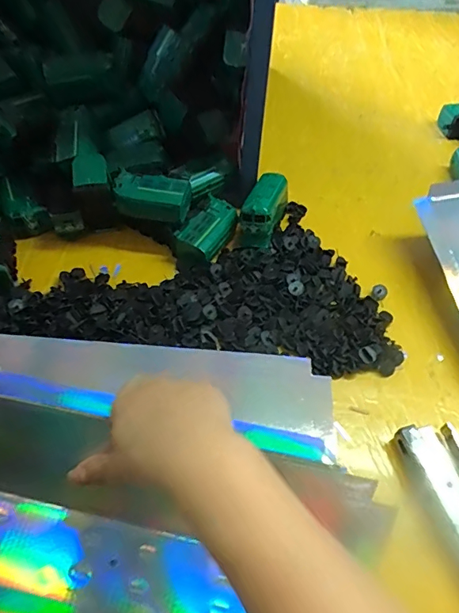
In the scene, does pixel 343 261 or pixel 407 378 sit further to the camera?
pixel 343 261

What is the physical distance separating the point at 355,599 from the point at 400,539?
8.39 inches

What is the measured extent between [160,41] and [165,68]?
31 mm

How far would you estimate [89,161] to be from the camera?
568 mm

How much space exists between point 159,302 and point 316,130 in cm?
46.9

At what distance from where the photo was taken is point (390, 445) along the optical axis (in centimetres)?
45.6

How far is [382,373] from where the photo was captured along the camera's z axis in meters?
0.499

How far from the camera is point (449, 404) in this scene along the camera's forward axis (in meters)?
0.484

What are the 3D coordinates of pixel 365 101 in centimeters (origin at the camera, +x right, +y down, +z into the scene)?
(24.7, -37.3, 84.6)

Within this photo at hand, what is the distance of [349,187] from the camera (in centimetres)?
69.6

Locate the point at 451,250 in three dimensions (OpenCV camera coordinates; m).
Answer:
(0.266, -0.067, 0.558)

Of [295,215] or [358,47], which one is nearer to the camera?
[295,215]

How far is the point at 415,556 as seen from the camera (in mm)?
391

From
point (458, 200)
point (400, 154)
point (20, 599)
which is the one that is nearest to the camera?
point (20, 599)

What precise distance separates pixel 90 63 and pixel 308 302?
41.7cm

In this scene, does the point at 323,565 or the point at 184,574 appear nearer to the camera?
the point at 323,565

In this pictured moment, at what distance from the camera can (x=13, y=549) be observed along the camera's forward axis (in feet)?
1.192

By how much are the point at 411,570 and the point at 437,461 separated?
9.3 cm

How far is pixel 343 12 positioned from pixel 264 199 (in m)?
0.736

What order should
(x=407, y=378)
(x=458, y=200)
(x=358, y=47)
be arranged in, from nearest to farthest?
(x=407, y=378), (x=458, y=200), (x=358, y=47)

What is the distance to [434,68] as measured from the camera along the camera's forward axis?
3.043 feet

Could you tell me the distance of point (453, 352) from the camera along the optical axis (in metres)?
0.522

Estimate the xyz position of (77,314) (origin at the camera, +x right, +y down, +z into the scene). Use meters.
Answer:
(-0.167, 0.009, 0.511)
